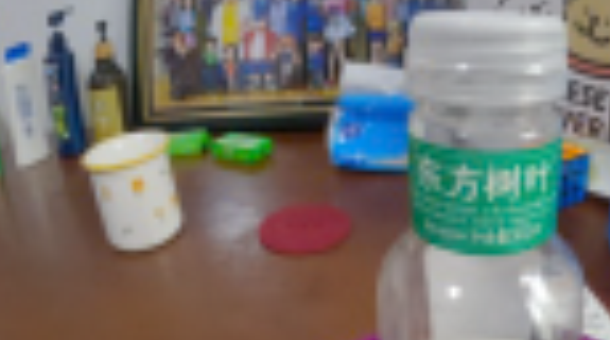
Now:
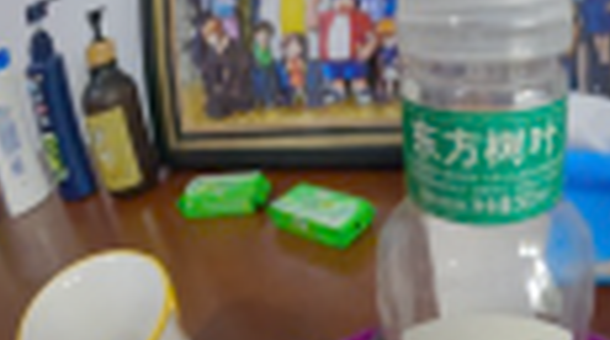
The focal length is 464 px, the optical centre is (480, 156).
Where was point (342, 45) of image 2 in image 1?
[259, 51]
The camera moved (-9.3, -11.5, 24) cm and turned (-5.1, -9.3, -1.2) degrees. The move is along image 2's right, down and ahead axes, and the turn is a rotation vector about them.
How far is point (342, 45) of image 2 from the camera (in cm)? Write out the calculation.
Match in image 1: (259, 51)
Lens distortion: too large to triangulate
Depth ≈ 41.7 cm
